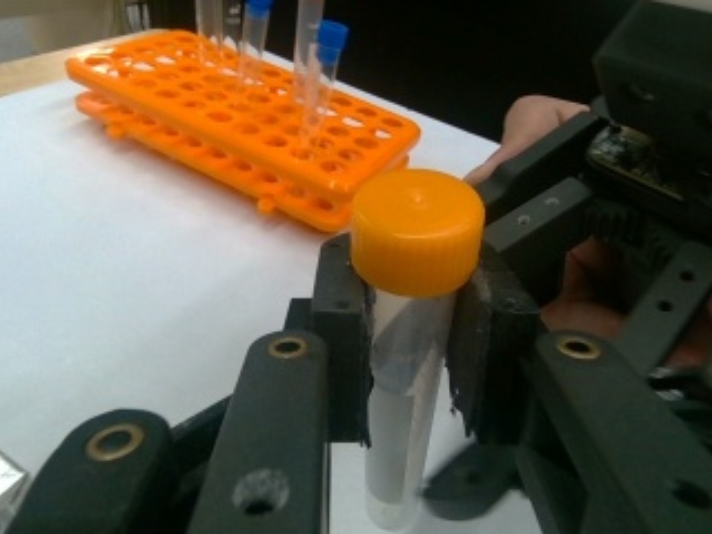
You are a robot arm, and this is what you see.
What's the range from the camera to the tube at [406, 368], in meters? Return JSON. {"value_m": 0.094}
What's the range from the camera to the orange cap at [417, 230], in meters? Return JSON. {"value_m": 0.082}
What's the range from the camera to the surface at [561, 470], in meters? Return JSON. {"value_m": 0.069}
